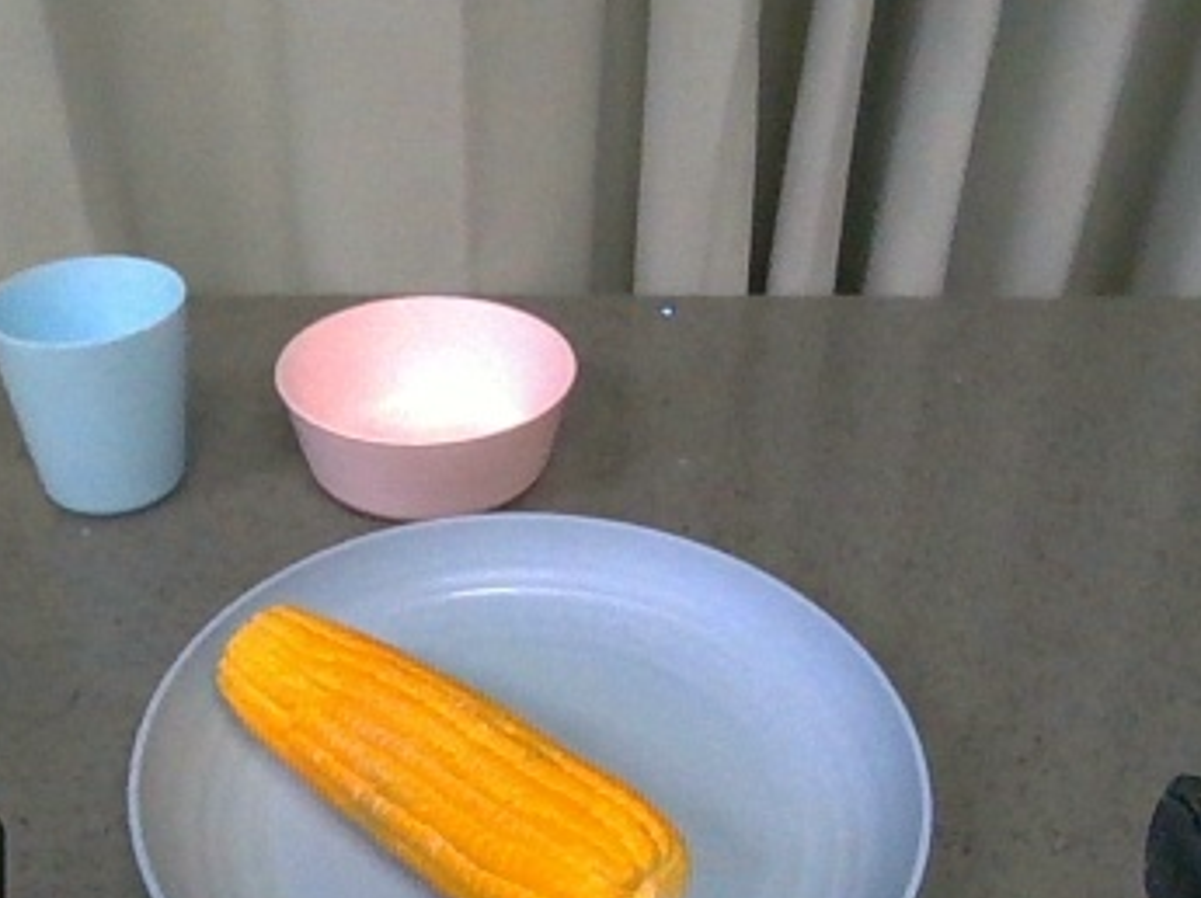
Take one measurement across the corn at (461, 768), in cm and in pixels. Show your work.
Actual span ≈ 5.0 cm
Edges: (397, 856), (506, 707)
Span in the image = √((506 − 397)² + (856 − 707)²) = 185 px
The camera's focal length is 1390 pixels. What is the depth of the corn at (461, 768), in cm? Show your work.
Depth = focal length × actual span ÷ span in the image = 1390 × 5.0 ÷ 185 = 37.6 cm
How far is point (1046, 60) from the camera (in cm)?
65.5
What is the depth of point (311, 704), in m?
0.402
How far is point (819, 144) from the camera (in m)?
0.664
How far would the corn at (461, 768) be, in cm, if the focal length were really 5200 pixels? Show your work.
Depth = focal length × actual span ÷ span in the image = 5200 × 5.0 ÷ 185 = 140.5 cm
